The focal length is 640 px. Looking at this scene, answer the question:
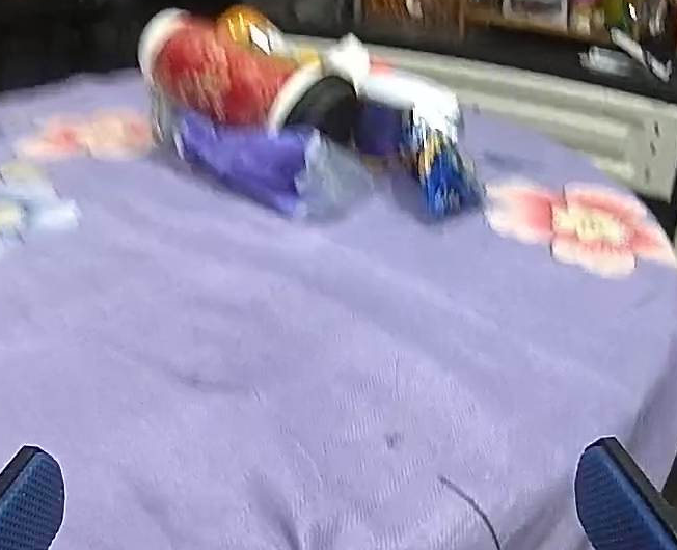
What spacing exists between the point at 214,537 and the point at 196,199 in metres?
0.295

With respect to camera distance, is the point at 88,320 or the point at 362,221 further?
the point at 362,221

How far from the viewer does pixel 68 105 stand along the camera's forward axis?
27.10 inches

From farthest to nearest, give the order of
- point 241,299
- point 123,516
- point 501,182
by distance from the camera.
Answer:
point 501,182 > point 241,299 > point 123,516

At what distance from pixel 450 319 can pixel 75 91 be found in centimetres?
63.3

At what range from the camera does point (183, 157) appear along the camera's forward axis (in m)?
0.491

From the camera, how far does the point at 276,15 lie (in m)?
1.630

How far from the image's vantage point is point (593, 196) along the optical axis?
0.498 meters

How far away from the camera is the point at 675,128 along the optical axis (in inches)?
34.32

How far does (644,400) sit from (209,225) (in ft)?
0.916

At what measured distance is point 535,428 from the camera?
0.818 ft

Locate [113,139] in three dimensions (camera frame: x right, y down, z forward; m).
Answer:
(-0.213, -0.129, 0.571)

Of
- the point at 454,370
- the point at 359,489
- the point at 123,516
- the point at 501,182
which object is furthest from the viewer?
the point at 501,182

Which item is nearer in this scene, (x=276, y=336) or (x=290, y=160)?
(x=276, y=336)

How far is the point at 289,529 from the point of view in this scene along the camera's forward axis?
0.650 feet

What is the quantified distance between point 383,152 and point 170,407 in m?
0.333

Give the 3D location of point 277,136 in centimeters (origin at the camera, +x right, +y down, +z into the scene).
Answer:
(-4.0, -9.3, 42.0)

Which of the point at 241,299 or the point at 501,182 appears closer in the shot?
the point at 241,299

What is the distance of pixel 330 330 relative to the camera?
12.03 inches

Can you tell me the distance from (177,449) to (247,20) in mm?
416

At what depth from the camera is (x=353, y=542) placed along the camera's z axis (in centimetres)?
19.6

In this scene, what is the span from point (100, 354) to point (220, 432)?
3.07 inches

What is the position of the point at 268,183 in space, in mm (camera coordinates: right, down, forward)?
(-48, -63, 433)
